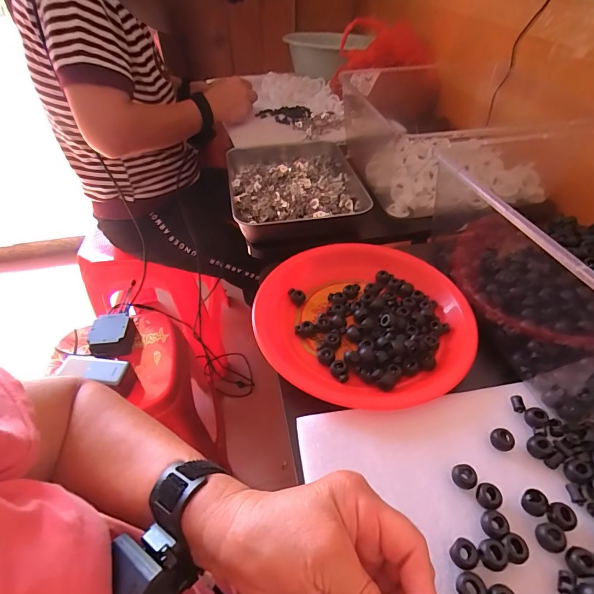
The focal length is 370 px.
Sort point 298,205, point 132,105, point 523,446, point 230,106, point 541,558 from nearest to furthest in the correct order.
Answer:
point 541,558 < point 523,446 < point 298,205 < point 132,105 < point 230,106

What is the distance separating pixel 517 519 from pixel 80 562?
0.29 m

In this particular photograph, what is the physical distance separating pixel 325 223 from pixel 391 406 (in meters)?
0.27

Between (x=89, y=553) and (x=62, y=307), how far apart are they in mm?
1829

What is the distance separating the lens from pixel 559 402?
1.040 feet

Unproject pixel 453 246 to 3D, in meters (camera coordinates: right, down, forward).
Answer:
(0.199, -0.064, 0.466)

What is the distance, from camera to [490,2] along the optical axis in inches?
23.43

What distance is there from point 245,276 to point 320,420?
2.131 feet

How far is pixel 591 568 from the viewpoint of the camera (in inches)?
9.32

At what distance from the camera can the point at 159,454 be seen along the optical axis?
28.0cm

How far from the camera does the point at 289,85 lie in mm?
948

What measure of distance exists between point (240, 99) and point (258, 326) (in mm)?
610

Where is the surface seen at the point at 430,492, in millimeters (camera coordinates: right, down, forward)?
(102, 150, 279)

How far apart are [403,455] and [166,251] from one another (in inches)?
29.39

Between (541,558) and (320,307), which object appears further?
(320,307)

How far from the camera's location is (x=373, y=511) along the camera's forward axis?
21.4cm

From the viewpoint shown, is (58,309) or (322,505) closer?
(322,505)

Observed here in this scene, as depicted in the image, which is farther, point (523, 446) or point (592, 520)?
point (523, 446)

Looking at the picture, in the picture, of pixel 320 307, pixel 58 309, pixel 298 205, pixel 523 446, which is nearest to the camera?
pixel 523 446

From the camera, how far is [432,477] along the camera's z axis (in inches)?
11.31

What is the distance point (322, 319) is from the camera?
1.313 ft

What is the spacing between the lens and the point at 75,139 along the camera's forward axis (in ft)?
2.37

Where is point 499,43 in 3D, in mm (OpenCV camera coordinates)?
(359, -449, 646)
